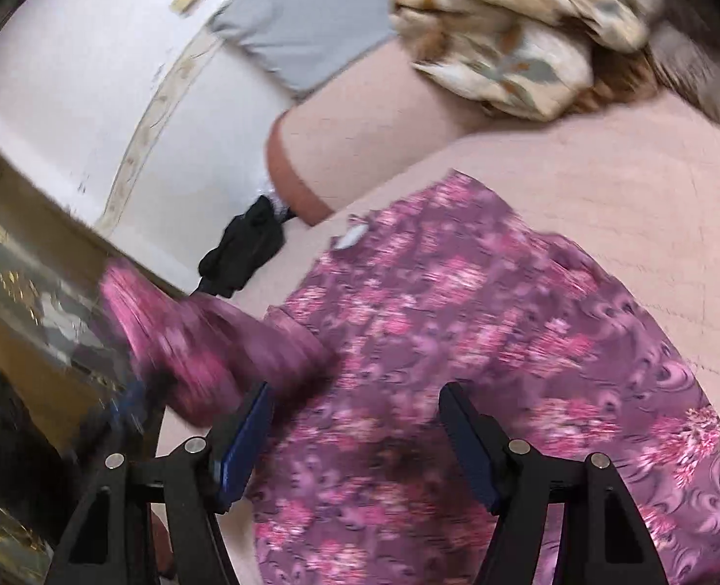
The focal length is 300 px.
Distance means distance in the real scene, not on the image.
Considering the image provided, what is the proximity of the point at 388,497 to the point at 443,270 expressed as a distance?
24.5 centimetres

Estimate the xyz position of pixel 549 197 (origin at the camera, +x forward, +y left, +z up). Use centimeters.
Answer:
(29.7, -22.9, 11.7)

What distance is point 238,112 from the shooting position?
731 mm

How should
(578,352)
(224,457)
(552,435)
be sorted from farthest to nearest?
(578,352) → (552,435) → (224,457)

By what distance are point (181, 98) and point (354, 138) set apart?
2.110ft

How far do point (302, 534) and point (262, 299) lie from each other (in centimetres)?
51.1

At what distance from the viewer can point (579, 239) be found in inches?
9.61

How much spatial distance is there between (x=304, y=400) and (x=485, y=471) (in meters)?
0.30

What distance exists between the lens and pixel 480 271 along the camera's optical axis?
11.64 inches

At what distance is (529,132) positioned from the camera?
38.1 cm

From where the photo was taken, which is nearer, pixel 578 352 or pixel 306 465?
pixel 578 352

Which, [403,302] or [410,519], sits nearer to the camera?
[410,519]

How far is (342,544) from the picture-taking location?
200 millimetres

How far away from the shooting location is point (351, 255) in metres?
0.45

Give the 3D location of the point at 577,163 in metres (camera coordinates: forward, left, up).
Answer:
(0.286, -0.281, 0.169)

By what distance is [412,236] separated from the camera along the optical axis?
0.40m

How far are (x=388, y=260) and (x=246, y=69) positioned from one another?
2.376 ft

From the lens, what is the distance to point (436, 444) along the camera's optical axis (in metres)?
0.21

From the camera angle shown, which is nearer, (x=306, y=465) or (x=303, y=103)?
(x=306, y=465)

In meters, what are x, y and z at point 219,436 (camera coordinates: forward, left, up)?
(0.075, 0.042, -0.043)

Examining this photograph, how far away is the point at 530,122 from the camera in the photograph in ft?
1.27

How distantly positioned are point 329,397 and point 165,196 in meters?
1.08

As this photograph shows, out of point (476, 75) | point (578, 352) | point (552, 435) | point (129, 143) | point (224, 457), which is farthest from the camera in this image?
point (129, 143)
